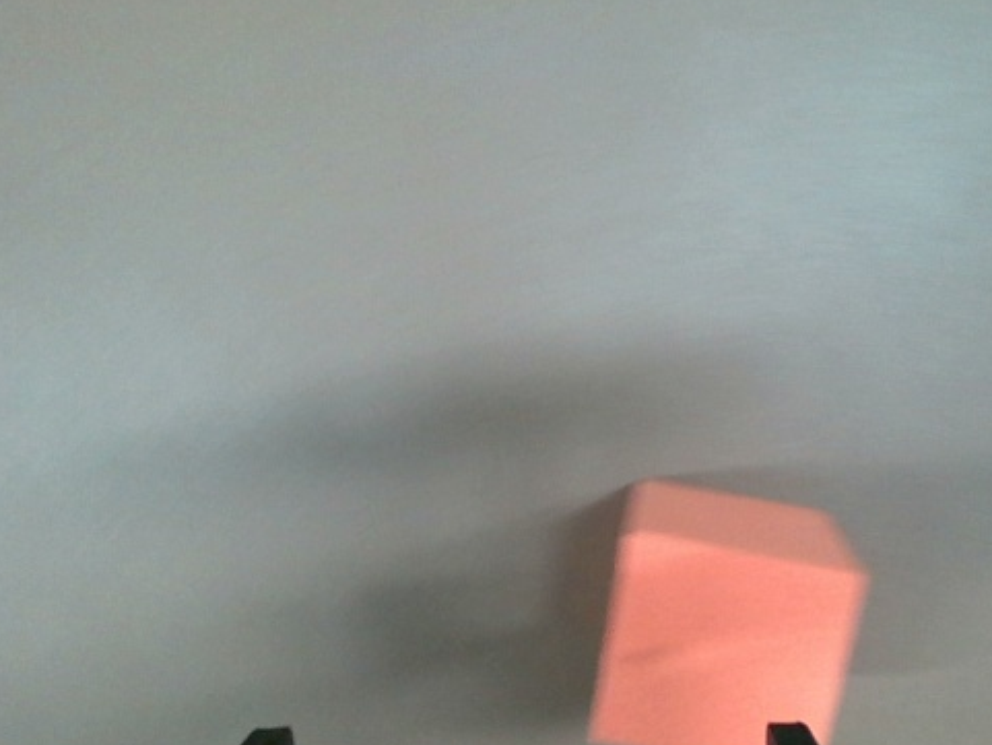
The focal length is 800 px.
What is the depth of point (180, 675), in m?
0.288
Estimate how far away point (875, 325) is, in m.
0.242
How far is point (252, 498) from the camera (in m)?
0.273
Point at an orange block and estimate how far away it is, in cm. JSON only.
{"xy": [739, 591], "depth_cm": 19.9}
